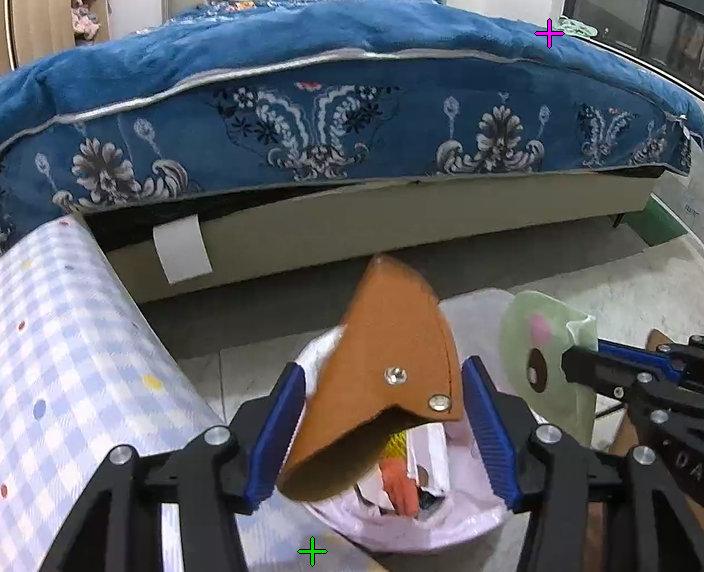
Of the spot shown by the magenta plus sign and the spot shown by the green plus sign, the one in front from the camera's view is the spot shown by the green plus sign.
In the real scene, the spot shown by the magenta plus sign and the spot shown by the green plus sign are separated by 71.9 cm, point to point.
